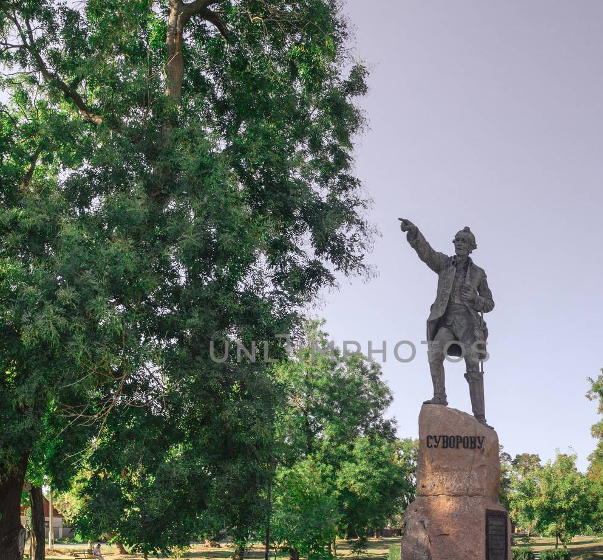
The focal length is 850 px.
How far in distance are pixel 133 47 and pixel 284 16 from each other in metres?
3.19

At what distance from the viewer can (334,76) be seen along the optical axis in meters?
18.9

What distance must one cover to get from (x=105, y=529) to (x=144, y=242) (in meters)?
4.52

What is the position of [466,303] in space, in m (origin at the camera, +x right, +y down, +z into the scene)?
(2.27, 0.33, 11.63)

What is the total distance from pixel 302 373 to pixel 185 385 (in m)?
32.8

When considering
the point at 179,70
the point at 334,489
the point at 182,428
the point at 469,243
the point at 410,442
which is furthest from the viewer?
the point at 410,442

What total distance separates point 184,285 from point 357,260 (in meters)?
6.00

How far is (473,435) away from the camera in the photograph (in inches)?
401

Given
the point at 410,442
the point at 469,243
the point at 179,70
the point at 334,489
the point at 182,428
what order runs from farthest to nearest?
the point at 410,442
the point at 334,489
the point at 179,70
the point at 182,428
the point at 469,243

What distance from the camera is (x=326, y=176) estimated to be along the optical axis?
19.3 m

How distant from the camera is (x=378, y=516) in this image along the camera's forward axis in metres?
43.8

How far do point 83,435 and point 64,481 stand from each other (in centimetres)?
176

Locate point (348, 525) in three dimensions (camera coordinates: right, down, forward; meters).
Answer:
(2.42, 12.58, 42.71)

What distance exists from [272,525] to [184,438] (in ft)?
32.3

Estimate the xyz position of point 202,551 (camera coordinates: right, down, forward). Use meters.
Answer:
(-6.92, 18.90, 58.47)

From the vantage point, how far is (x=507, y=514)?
430 inches

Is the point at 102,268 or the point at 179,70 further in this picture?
the point at 179,70

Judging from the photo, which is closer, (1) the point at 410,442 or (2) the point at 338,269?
(2) the point at 338,269

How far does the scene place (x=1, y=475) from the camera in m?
15.9

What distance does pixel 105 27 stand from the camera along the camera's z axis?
1681 centimetres

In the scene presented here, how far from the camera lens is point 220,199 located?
1362 cm

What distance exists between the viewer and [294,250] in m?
18.4

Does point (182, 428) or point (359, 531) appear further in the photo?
point (359, 531)
